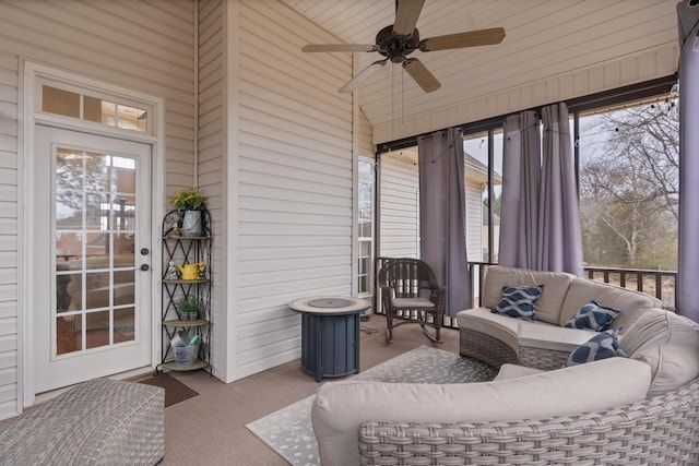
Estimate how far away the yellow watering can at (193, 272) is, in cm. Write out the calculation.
Endpoints: (177, 269), (206, 266)
Physical size ≈ 26.4 cm
Size in the image = √((206 − 177)² + (269 − 266)²) = 29 px
Focal length ≈ 350 px
Depth = focal length × physical size ÷ size in the image = 350 × 26.4 ÷ 29 = 318.6 cm
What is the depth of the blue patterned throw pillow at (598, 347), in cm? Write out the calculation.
Endpoints: (565, 365), (623, 354)
Physical size ≈ 29.6 cm
Size in the image = √((623 − 565)² + (365 − 354)²) = 59 px
Depth = focal length × physical size ÷ size in the image = 350 × 29.6 ÷ 59 = 175.6 cm
